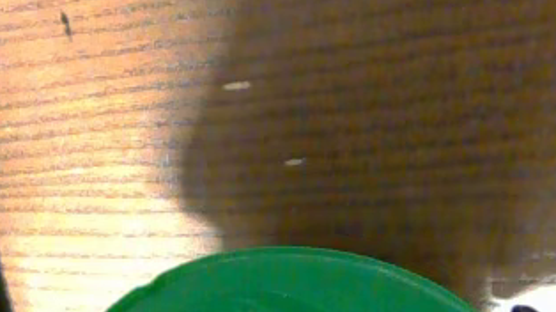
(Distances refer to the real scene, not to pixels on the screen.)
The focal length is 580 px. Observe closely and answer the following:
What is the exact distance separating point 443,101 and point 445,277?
0.033 meters

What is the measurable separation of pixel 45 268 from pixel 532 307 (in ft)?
0.356

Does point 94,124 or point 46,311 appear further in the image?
point 46,311

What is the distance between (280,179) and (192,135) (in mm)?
20

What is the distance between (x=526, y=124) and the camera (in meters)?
0.093

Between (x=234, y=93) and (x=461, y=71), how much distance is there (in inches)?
1.62

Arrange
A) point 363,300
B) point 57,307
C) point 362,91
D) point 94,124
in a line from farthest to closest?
1. point 57,307
2. point 94,124
3. point 362,91
4. point 363,300

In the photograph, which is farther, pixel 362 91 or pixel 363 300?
pixel 362 91

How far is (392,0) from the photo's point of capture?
0.094 metres

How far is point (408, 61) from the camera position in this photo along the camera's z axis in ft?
0.317

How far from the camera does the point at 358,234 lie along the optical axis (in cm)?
11.0

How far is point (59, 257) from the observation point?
0.137 meters

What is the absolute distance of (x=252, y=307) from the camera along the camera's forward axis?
0.080 metres

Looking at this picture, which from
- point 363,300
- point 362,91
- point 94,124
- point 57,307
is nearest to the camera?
point 363,300

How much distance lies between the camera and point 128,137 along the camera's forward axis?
4.72 inches

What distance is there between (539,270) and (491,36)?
0.042m

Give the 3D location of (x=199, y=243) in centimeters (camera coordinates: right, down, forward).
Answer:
(-1.7, 1.9, 12.2)

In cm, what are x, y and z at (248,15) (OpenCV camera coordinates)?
(-0.5, -2.5, 10.3)

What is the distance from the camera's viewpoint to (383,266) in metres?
0.085

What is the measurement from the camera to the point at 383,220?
10.7cm

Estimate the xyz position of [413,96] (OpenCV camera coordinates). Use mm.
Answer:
(23, -10, 98)

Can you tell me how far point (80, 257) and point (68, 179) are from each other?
0.064 ft

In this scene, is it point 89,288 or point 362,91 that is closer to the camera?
point 362,91
